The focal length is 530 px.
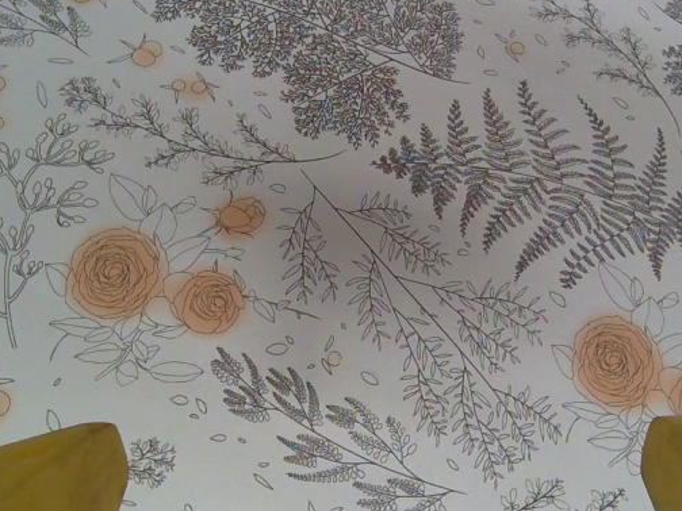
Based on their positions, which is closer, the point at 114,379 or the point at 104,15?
the point at 114,379

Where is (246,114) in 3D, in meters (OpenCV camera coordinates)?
(-0.043, -0.066, 0.247)

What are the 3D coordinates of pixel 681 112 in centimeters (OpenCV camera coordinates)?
(17.3, -7.3, 25.5)

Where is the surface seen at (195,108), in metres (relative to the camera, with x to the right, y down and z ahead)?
(-0.067, -0.068, 0.247)

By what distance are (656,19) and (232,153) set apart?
0.236 m

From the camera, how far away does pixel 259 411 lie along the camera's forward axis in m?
0.212

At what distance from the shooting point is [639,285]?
230 millimetres

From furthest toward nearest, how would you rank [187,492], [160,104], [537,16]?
[537,16]
[160,104]
[187,492]

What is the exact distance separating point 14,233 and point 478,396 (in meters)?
0.206

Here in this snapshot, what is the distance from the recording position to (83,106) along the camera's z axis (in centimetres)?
24.6

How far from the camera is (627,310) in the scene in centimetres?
22.7

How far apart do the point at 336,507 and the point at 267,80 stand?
190 mm

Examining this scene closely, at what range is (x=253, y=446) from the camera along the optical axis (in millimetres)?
209

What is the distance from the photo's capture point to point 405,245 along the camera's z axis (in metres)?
0.232

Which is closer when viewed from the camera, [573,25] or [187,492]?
[187,492]

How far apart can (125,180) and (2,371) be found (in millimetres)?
90

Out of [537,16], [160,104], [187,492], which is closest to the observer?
[187,492]

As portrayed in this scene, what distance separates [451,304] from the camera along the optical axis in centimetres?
22.6

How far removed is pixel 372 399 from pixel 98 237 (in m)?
0.134

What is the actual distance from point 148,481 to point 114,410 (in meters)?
0.030

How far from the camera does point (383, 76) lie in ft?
0.836

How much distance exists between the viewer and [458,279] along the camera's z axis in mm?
229

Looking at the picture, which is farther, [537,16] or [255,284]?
[537,16]
